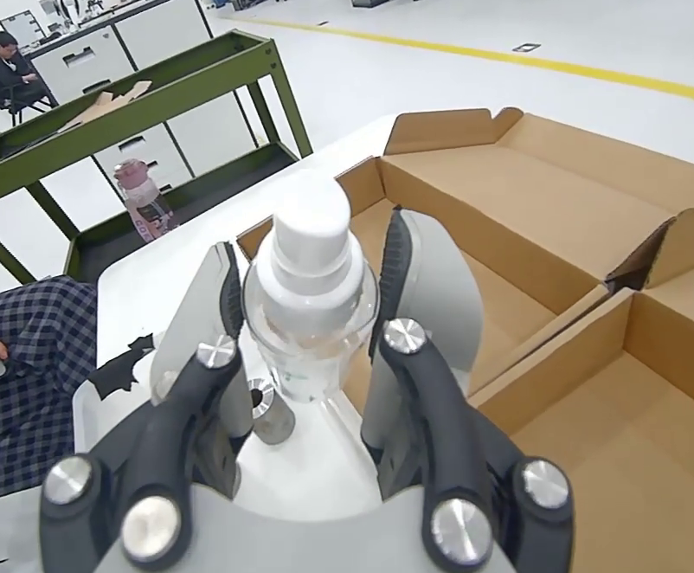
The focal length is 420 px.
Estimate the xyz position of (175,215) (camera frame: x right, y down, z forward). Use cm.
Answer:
(-46.6, -19.4, 107.9)

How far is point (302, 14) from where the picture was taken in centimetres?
434.0

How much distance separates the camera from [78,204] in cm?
238.8

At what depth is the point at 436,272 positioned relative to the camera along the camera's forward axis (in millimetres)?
104

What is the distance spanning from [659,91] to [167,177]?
216.6cm

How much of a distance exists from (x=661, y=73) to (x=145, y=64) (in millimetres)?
2185

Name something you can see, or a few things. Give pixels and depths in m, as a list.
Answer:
- small metal cylinder (272, 415): 0.345 m

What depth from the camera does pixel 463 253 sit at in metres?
0.453

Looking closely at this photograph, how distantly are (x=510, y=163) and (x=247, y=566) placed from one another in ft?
1.781

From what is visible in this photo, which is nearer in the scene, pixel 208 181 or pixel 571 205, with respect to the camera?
pixel 571 205

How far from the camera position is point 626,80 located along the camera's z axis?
5.387 ft

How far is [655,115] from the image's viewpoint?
143.6 cm

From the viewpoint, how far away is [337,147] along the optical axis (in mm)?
699

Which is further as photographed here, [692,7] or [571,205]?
[692,7]

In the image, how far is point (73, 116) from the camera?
0.915 metres

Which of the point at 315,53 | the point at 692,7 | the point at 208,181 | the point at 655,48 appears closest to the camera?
the point at 208,181

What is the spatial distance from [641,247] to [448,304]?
0.263m

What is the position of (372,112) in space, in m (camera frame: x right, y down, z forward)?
(0.130, -0.924, 2.114)
